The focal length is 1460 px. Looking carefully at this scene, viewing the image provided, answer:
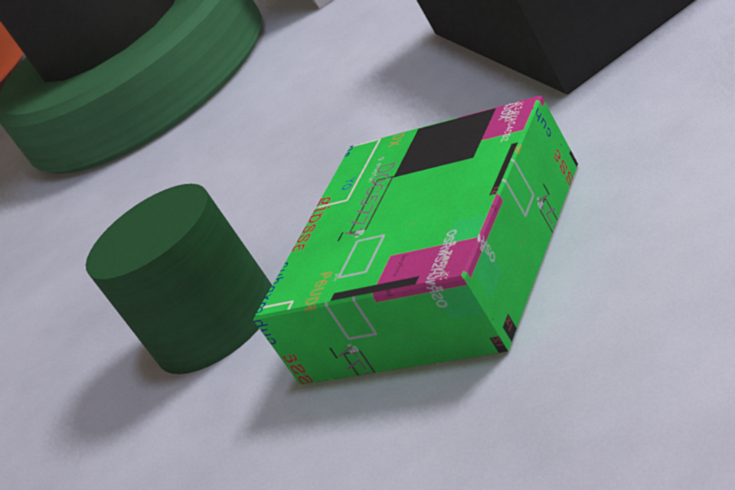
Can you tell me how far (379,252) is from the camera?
414 millimetres

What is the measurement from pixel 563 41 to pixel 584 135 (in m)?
0.038

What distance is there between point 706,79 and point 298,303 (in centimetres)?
14.9

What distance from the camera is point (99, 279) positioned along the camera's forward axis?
460 millimetres

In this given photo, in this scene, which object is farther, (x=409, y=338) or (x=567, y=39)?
(x=567, y=39)

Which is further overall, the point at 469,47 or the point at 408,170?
the point at 469,47

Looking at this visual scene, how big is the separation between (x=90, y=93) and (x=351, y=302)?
0.912 ft

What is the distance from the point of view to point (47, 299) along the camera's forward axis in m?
0.577

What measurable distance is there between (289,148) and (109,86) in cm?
11.0

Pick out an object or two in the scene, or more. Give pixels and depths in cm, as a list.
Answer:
- cylinder (180, 279): 45.5 cm

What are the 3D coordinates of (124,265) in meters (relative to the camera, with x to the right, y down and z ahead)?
(-0.076, 0.006, 0.458)

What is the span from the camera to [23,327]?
0.568 m

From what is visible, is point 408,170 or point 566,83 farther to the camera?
point 566,83

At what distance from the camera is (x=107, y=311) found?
541 mm

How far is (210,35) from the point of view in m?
0.653

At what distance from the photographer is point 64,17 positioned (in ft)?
2.129

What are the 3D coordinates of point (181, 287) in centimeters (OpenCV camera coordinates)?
(-5.8, 1.3, 45.6)

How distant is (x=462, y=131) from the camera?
446 mm
